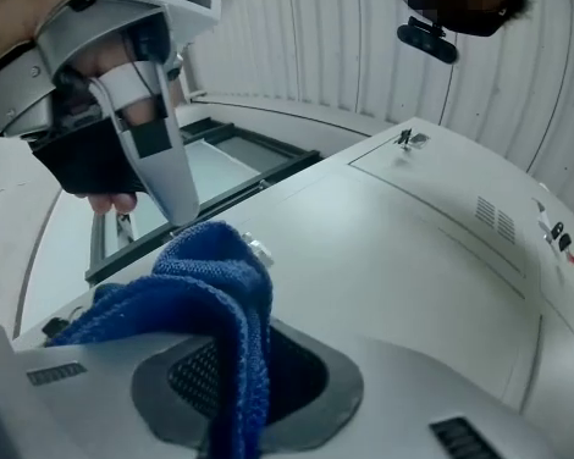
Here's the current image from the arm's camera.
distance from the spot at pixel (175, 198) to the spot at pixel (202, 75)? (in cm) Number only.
456.8
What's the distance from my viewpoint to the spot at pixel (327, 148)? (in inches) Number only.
67.5
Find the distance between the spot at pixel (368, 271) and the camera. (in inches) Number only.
5.6
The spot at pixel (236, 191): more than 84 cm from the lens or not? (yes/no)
Yes
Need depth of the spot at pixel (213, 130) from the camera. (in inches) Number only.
98.6
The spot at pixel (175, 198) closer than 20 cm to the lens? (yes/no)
Yes
